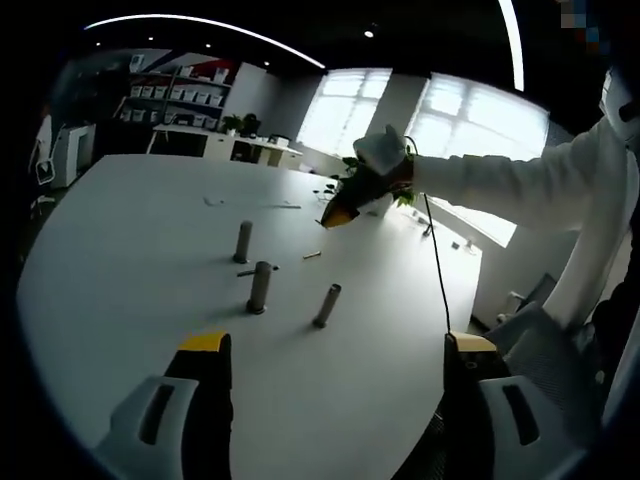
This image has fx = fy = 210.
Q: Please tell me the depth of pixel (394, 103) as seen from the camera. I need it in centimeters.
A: Roughly 249.0 cm.
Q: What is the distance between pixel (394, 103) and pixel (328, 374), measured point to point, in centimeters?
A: Roughly 328.7 cm.
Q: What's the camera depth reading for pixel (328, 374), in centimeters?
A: Roughly 19.8 cm.
